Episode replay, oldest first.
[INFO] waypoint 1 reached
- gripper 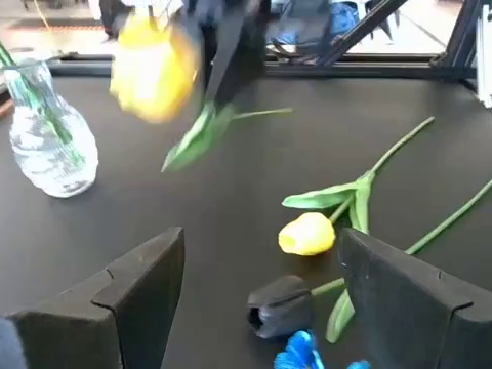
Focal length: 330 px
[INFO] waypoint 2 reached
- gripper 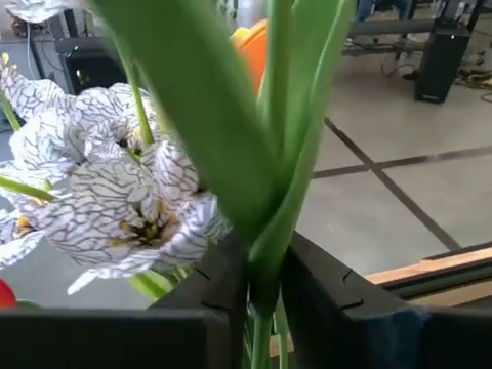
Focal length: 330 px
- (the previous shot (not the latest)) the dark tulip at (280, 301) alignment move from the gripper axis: Right by 17 millimetres, then down by 82 millimetres.
